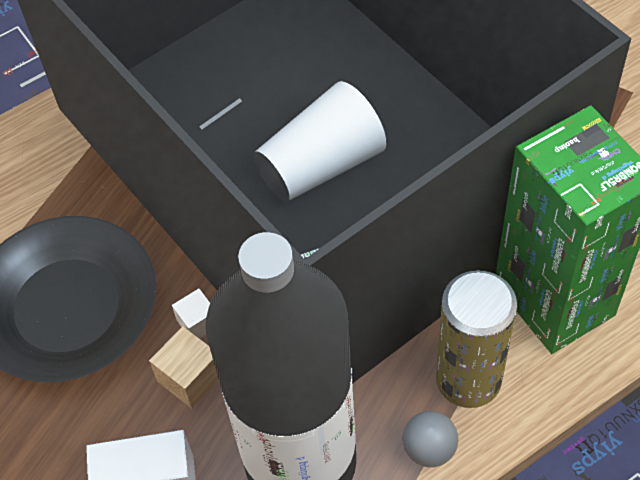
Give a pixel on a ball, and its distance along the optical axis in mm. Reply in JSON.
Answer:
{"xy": [430, 439], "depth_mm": 876}

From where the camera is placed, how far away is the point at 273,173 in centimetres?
100.2

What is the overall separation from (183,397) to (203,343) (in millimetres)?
47

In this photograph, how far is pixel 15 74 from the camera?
2.143m

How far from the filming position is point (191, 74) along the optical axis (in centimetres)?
112.4

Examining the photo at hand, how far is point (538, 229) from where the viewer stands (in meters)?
0.856

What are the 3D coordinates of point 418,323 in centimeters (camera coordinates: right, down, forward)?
(8.0, 6.8, 95.2)

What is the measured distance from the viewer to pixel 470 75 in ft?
3.444

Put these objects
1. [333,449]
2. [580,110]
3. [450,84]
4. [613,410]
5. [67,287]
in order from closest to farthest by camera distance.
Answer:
[333,449], [580,110], [67,287], [450,84], [613,410]

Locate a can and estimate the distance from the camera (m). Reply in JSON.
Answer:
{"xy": [474, 338], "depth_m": 0.825}

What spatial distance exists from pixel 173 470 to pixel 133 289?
0.191 meters

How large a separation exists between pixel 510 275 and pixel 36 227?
410 millimetres

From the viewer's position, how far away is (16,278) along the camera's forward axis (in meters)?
1.008

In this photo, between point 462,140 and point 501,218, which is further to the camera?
point 462,140

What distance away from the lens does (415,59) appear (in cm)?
111.9

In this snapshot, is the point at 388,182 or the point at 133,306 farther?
the point at 388,182

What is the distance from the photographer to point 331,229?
102.4cm

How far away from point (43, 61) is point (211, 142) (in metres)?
0.166

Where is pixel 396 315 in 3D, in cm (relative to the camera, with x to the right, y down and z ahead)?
(5.9, 5.9, 90.9)
